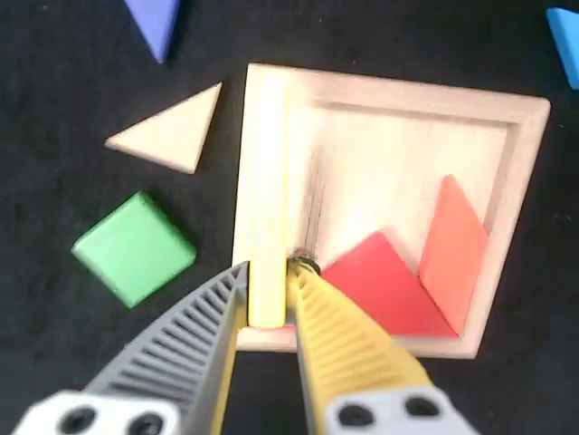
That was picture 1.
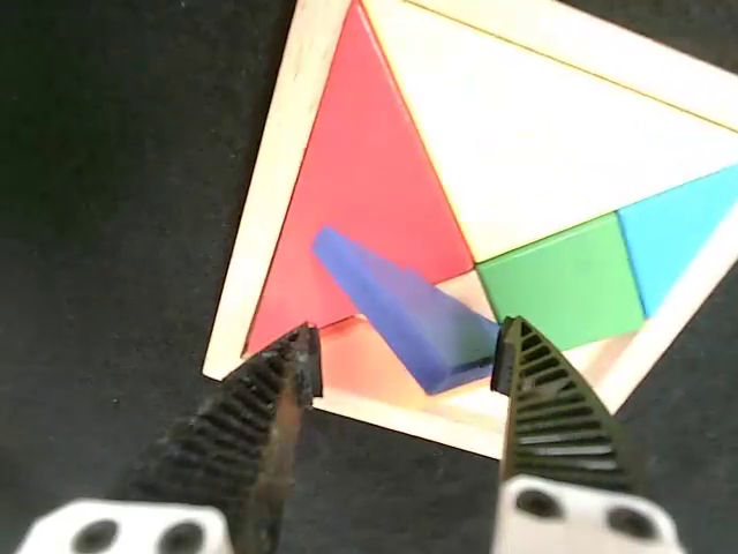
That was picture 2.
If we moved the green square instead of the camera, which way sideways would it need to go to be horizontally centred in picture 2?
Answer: left
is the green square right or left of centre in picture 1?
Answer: left
